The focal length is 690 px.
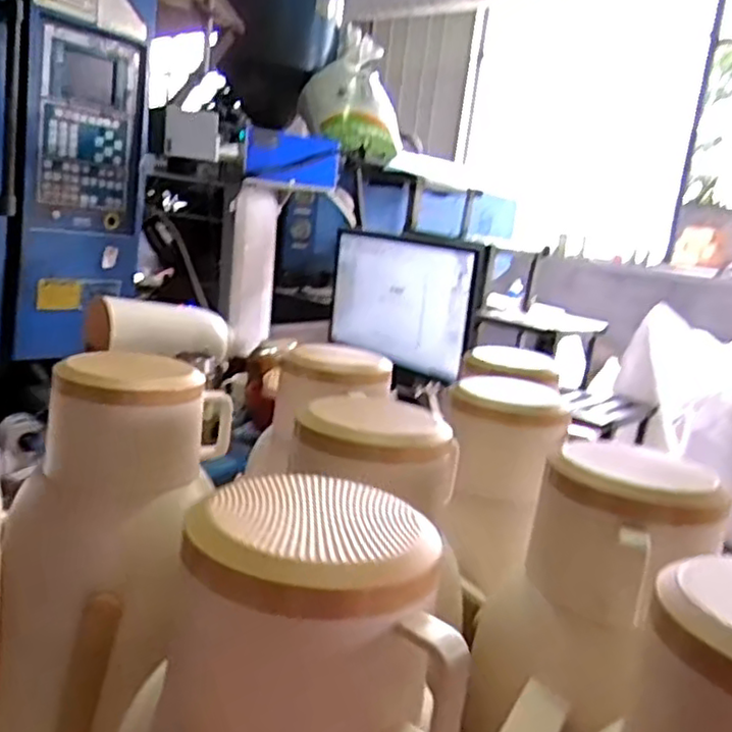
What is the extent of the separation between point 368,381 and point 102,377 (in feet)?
0.77

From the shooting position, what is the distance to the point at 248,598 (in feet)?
0.81

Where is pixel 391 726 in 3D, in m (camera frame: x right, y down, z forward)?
(0.010, 0.136, 0.262)

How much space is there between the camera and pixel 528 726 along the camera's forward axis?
14.59 inches

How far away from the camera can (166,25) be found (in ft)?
7.38

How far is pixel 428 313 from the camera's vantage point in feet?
4.75

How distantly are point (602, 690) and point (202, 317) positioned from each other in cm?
137.7

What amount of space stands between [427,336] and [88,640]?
109.7 cm

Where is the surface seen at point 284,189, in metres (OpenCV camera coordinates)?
(-0.197, -0.430, 1.688)

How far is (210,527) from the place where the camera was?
0.25 metres

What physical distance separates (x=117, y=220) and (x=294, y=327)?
101.6 cm

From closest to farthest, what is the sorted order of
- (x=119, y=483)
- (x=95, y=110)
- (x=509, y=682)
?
(x=509, y=682) → (x=119, y=483) → (x=95, y=110)

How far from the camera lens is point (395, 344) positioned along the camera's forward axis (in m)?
1.54

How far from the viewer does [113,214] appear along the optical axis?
1.82m

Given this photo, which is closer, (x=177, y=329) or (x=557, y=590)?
(x=557, y=590)

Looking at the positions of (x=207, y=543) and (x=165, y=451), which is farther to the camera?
(x=165, y=451)

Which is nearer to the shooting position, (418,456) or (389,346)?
(418,456)

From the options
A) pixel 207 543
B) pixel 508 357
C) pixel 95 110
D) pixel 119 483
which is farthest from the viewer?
pixel 95 110

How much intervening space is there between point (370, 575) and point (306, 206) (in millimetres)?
2571

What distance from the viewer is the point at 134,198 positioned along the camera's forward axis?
6.151 ft

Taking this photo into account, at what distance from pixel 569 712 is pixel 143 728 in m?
0.21

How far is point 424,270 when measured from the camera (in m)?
1.43

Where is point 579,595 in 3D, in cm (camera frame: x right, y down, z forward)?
(11.6, 12.5, 37.9)
